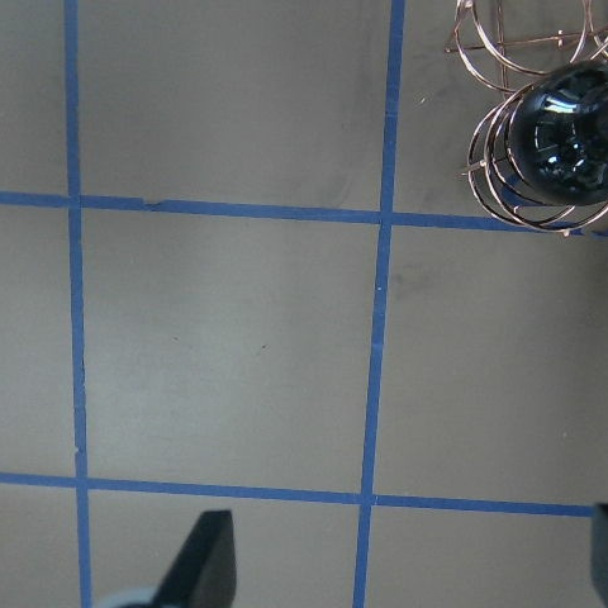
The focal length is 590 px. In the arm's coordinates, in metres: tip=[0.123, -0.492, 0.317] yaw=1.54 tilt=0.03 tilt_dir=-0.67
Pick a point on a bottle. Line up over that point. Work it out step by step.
Bottle: pixel (588, 126)
Where the gripper would land: (387, 330)
Error right in the image: about 0.088 m
Error up in the image: about 0.125 m
Image right, in the arm's axes = (cos(yaw), sin(yaw)) = (cos(1.54), sin(1.54)) = (0.031, 1.000)
Image up, in the arm's axes = (-sin(yaw), cos(yaw)) = (-1.000, 0.031)
Move = error right * image right + error up * image up = 0.088 * (0.031, 1.000) + 0.125 * (-1.000, 0.031) = (-0.122, 0.092) m
New position = tip + move = (0.123, -0.492) + (-0.122, 0.092) = (0.001, -0.400) m
Distance to move = sqrt((-0.122)^2 + 0.092^2) = 0.153 m
Lined up before the move (within 0.02 m)? 0.153 >= 0.02, so no
